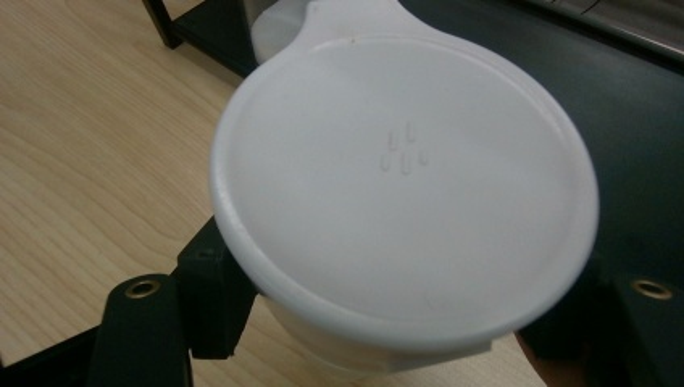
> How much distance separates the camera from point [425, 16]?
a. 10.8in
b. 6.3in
a. 10.8in
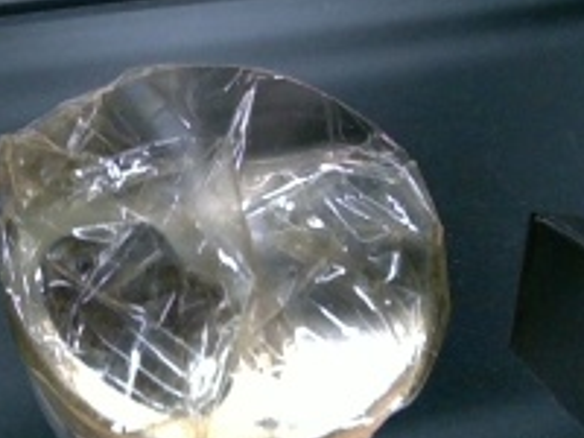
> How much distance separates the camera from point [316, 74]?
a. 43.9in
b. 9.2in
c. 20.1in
b. 9.2in
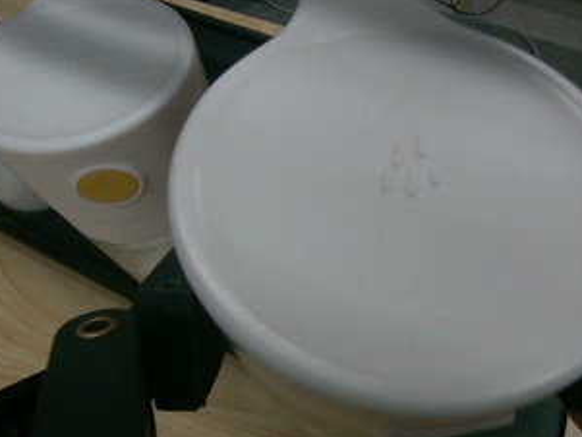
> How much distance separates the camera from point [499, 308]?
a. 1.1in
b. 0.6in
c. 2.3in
c. 2.3in
